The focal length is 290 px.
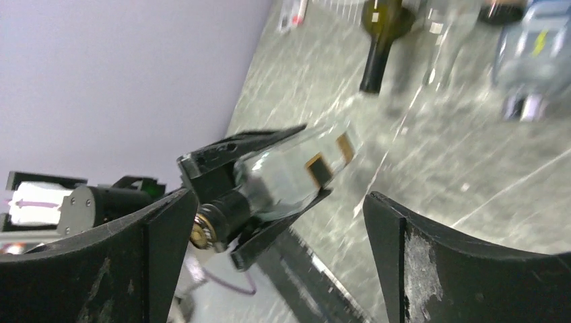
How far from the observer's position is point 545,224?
0.284 meters

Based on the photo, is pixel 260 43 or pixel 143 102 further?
pixel 260 43

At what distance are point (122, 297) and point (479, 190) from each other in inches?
14.27

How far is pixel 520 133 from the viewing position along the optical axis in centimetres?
31.0

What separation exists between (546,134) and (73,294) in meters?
0.388

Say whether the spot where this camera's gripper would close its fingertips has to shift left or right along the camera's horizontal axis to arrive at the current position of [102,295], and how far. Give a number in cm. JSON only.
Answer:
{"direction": "left", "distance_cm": 4.4}

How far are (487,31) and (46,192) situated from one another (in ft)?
2.026

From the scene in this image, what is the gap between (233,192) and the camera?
0.248 metres

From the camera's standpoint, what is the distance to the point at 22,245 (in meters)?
0.396

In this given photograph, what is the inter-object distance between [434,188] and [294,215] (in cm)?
19.7

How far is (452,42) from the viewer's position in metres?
0.380

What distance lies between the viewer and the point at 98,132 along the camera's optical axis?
685mm

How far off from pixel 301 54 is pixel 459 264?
2.010ft

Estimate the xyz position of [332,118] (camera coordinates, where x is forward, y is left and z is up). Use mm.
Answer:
(527, -75, 75)

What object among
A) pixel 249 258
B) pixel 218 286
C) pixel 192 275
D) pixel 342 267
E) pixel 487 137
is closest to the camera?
pixel 192 275

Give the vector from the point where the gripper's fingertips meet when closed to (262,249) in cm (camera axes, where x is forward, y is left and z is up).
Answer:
(12.1, 2.1, -6.4)

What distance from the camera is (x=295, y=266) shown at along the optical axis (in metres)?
0.537

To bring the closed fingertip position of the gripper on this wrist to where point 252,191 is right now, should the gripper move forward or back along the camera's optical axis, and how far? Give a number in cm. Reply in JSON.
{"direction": "forward", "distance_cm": 10.5}

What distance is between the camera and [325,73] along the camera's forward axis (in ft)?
1.830

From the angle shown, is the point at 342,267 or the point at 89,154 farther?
the point at 89,154

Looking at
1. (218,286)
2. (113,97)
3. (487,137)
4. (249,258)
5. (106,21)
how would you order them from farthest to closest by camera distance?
(218,286), (113,97), (106,21), (487,137), (249,258)

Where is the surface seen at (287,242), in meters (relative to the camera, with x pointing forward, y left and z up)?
(0.567, 0.007, -0.160)

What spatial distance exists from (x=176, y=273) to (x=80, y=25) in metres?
0.678

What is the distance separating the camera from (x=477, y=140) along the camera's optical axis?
0.341m

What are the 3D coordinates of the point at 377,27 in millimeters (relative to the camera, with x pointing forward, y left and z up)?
(399, -119, 182)

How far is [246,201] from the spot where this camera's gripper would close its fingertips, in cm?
11.1

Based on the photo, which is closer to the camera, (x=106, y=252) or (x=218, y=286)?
(x=106, y=252)
